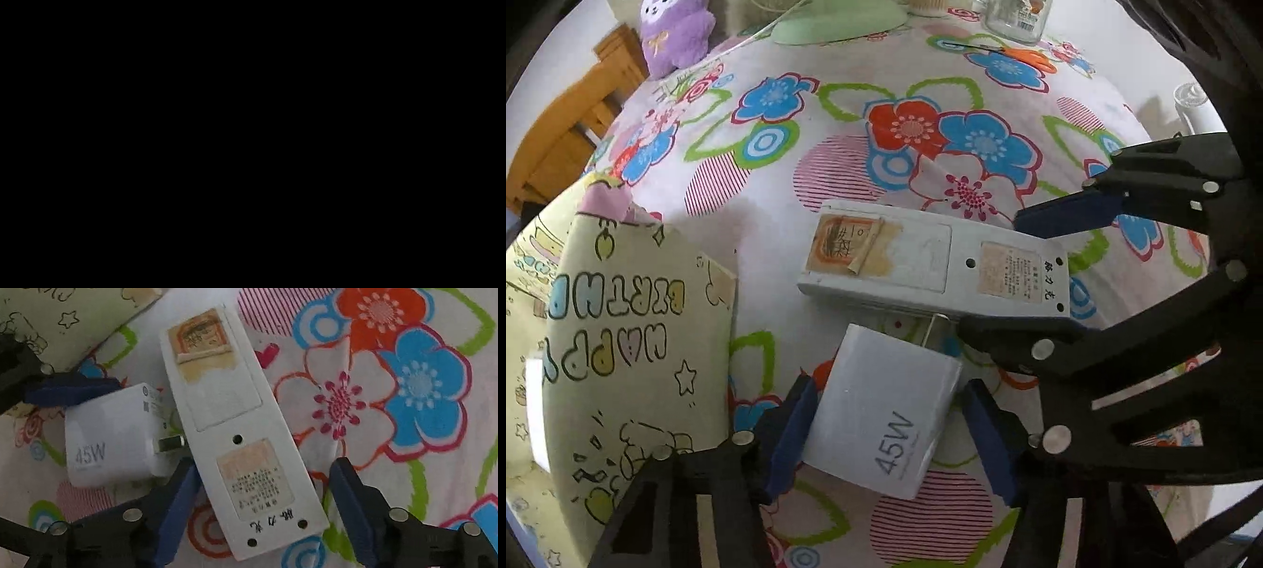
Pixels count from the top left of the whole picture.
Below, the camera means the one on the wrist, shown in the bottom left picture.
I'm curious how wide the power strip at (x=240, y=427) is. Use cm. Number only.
4.3
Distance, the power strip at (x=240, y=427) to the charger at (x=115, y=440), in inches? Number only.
2.5
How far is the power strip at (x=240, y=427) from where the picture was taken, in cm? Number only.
11.3
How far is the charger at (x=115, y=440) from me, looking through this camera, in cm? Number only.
11.3
